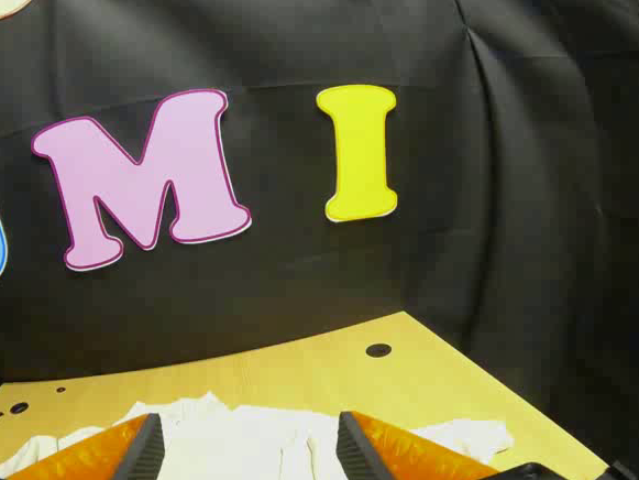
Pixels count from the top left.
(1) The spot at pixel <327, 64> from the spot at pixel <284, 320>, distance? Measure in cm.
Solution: 62.6 centimeters
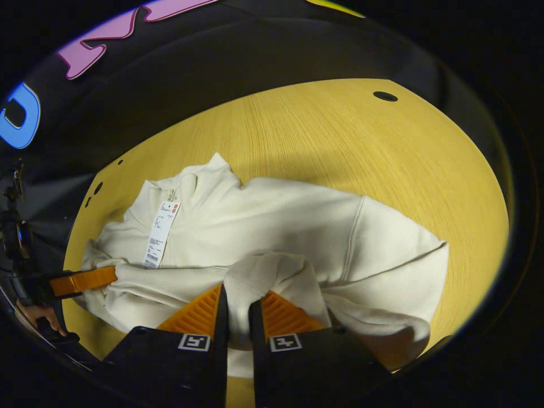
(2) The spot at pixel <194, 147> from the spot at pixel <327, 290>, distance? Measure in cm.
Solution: 33.1 centimeters
